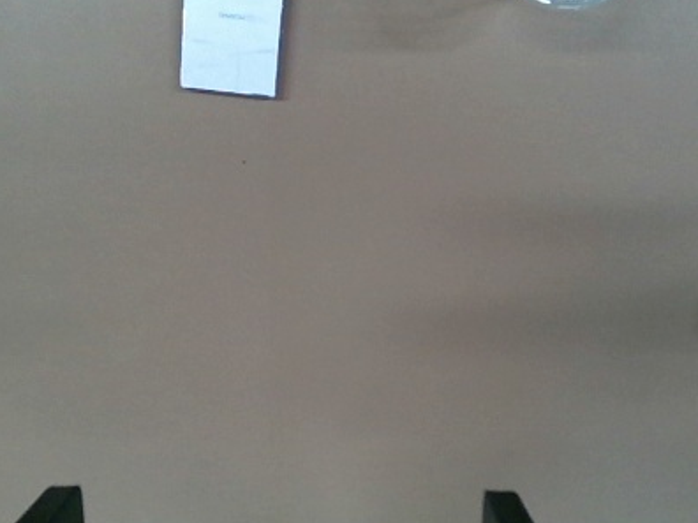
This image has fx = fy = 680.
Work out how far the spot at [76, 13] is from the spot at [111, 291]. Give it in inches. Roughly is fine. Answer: 9
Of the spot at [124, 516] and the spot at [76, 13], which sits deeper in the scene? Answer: spot at [124, 516]
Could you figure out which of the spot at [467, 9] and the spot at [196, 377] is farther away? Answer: spot at [196, 377]
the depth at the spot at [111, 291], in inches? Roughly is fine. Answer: 23
